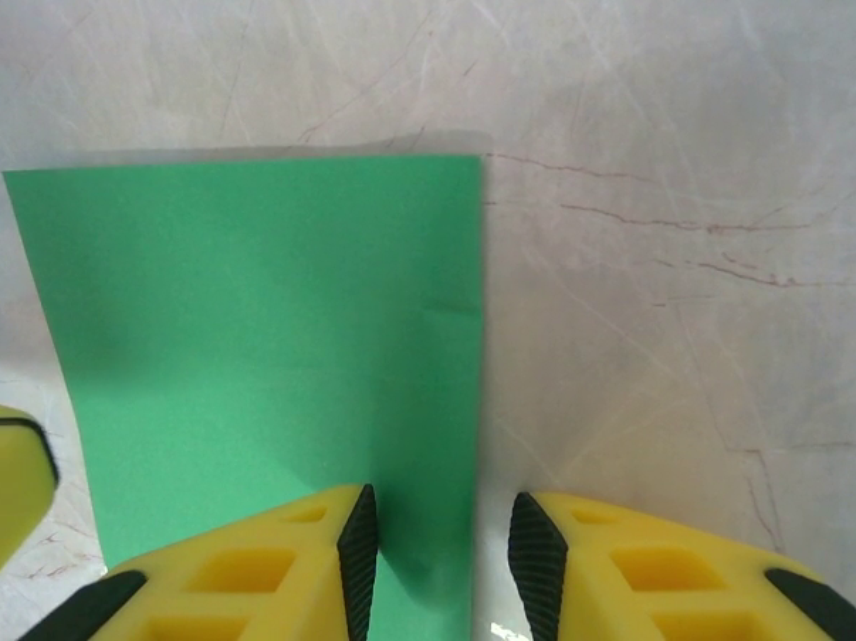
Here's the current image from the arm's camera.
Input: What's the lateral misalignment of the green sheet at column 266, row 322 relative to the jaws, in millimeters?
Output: Roughly 32 millimeters to the left for the green sheet at column 266, row 322.
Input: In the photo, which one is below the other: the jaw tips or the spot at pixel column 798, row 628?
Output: In the photo, the spot at pixel column 798, row 628 is below the jaw tips.
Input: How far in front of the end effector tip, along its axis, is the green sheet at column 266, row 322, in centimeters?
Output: The green sheet at column 266, row 322 is 1.7 centimeters ahead.
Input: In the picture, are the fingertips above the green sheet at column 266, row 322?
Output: No.
